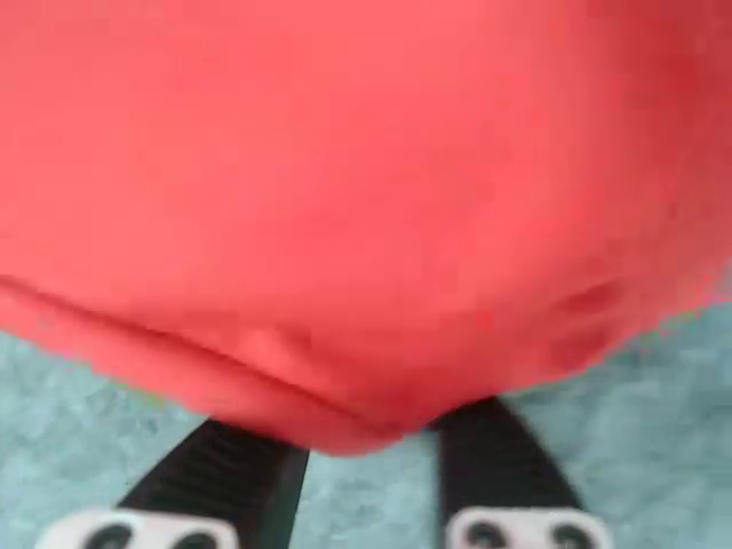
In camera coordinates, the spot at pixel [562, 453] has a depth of 137 millimeters.
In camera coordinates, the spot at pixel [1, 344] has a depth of 118 millimeters.
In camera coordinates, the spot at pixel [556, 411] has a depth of 131 millimeters.
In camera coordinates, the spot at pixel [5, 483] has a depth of 132 millimeters.
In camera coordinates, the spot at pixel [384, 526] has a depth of 144 millimeters.
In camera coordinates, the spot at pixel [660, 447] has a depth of 138 millimeters.
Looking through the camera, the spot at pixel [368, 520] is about 144 millimeters away.
